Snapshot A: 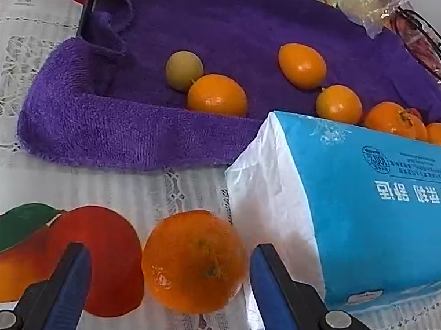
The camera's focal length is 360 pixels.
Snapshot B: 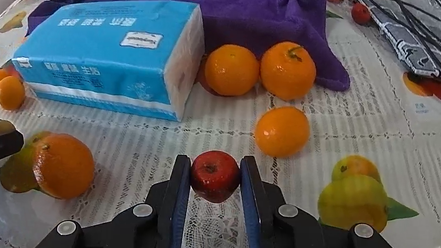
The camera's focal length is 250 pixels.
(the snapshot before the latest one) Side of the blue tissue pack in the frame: right.
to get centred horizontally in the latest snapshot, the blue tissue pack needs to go right.
